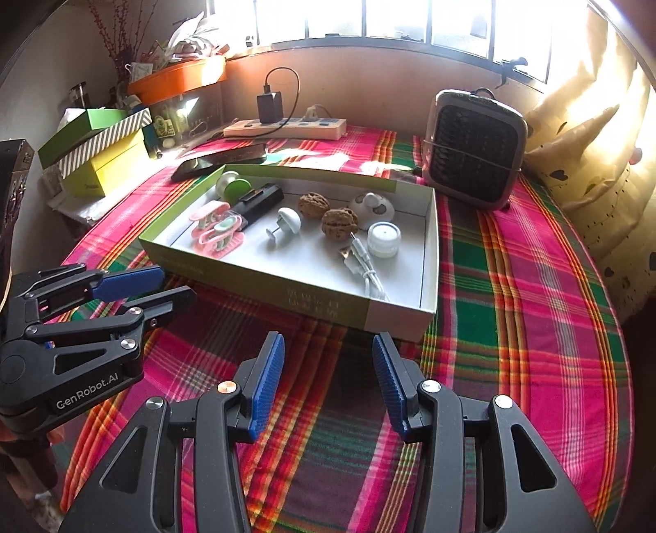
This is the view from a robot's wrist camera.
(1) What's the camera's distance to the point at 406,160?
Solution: 14 inches.
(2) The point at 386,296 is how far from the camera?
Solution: 7 inches.
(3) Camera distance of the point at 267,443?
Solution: 4 inches.
